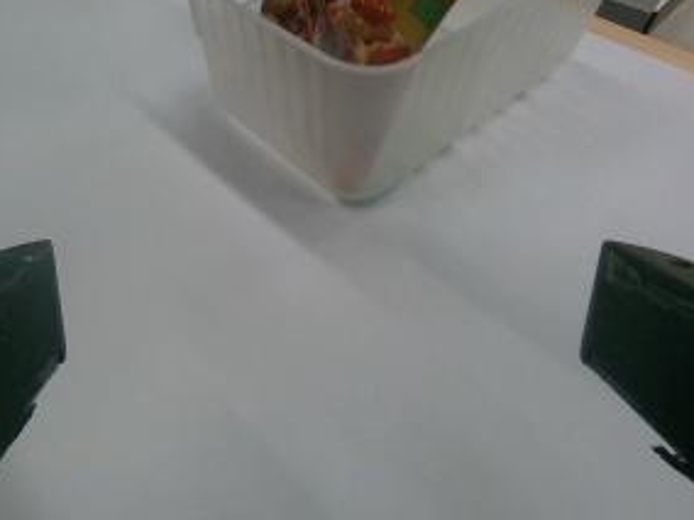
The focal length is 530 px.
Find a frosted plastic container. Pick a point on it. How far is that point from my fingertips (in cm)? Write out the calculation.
Where the fingertips would meet: at (316, 267), depth ~ 11.2 cm
Frosted plastic container: at (357, 123), depth ~ 22.5 cm
Ahead = object depth - fingertip depth = 22.5 - 11.2 = 11.3 cm
Right of the fingertips ~ 2.7 cm
Down from the fingertips ~ -5.3 cm
Total distance = sqrt(ahead**2 + right**2 + down**2) = sqrt(11.3**2 + 2.7**2 + (-5.3)**2) = 12.8 cm
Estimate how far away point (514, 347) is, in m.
0.227
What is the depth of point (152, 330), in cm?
23.9
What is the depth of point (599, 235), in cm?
26.4
